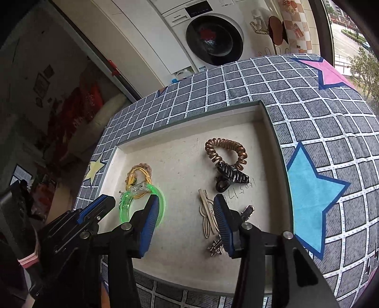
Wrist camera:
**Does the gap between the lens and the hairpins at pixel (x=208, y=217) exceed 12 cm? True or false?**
true

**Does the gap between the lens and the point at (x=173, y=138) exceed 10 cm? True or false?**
true

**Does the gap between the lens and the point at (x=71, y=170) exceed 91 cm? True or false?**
true

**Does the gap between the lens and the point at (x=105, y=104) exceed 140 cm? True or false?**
false

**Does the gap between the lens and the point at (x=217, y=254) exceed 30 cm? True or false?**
false

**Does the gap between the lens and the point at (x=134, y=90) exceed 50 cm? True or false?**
true

